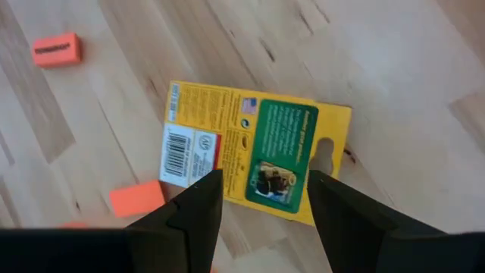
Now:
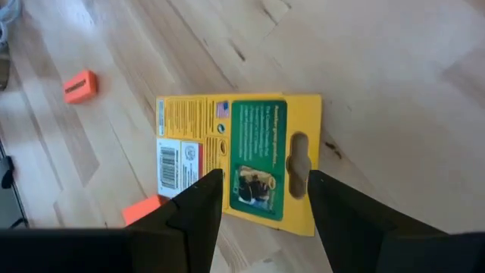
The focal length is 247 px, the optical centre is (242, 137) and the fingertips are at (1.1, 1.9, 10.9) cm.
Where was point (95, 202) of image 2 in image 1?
[66, 180]
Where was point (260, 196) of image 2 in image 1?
[278, 190]
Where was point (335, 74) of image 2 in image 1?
[363, 92]
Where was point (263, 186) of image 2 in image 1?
[283, 182]
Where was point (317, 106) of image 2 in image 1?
[346, 117]
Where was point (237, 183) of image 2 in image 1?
[256, 176]
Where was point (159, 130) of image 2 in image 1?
[169, 115]
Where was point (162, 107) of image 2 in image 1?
[176, 91]
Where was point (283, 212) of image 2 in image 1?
[299, 206]
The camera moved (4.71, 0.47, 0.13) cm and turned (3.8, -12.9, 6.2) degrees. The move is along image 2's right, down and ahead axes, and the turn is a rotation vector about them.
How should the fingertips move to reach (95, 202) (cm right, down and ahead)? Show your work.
In image 1: (66, 180)
Lens distortion: small
Corrected for the turn = (66, 180) rotated by (-3.8, 12.9, -6.2) degrees = (143, 205)
Parallax in x = 143 - 95 = 48 px
Pixels from centre = 143 - 242 = -99 px
Depth = (focal length * move right - pixels from centre * move ahead) / parallax = (247 * 4.71 - (-99) * 0.13) / 48 = (1163.37 - (-12.87)) / 48 = 1176.24 / 48 = 24.5 cm
Right of the camera ≈ -14.8 cm
Down from the camera ≈ 6.5 cm
Offset = (right, down, depth) - fingertips = (-14.8, 6.5, 24.5) - (1.1, 1.9, 10.9) = (-15.9, 4.6, 13.6) cm
Between the fingers? no
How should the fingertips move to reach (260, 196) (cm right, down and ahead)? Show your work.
In image 1: (278, 190)
Lens distortion: small
Corrected for the turn = (278, 190) rotated by (-3.8, 12.9, -6.2) degrees = (346, 204)
Parallax in x = 346 - 260 = 86 px
Pixels from centre = 346 - 242 = 104 px
Depth = (focal length * move right - pixels from centre * move ahead) / parallax = (247 * 4.71 - 104 * 0.13) / 86 = (1163.37 - 13.52) / 86 = 1149.85 / 86 = 13.4 cm
Right of the camera = (x - centre x) * depth / focal length = (260 - 242) * 13.4 / 247 = 1.0 cm
Down from the camera = (y - centre y) * depth / focal length = (196 - 137) * 13.4 / 247 = 3.2 cm
Offset = (right, down, depth) - fingertips = (1.0, 3.2, 13.4) - (1.1, 1.9, 10.9) = (-0.1, 1.3, 2.5) cm
Between the fingers? no
